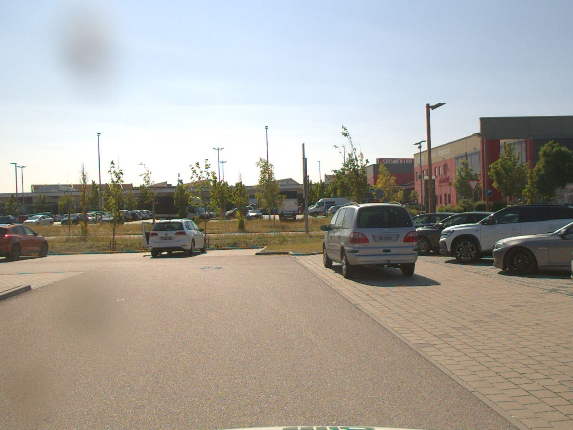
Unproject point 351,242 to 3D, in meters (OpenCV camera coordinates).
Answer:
(1.54, 0.62, 13.62)

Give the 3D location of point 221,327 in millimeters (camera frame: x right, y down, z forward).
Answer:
(-880, 1442, 7799)

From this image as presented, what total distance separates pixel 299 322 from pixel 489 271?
26.2ft

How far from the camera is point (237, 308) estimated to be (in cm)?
943

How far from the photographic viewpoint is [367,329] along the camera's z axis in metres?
7.70

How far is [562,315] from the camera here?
8489mm

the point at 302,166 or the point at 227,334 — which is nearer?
the point at 227,334

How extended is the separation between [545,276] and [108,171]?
25.8 meters

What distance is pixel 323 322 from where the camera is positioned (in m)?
8.24

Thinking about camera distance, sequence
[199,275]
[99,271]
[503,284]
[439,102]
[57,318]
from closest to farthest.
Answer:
[57,318] → [503,284] → [199,275] → [99,271] → [439,102]

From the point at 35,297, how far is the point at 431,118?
19758 millimetres

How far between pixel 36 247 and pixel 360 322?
21.8 metres

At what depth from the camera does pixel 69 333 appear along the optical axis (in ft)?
24.7

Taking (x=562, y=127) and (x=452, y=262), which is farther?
(x=562, y=127)

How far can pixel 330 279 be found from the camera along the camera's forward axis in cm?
1376

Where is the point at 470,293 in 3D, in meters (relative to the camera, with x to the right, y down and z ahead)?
(3.49, 1.42, 10.90)

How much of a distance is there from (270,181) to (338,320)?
53616mm

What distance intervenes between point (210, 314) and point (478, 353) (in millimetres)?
4000

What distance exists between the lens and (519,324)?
25.7 feet

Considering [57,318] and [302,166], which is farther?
[302,166]

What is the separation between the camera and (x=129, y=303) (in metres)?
9.91

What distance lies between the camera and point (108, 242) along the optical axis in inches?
1440

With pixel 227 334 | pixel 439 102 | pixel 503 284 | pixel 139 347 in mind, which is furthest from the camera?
pixel 439 102
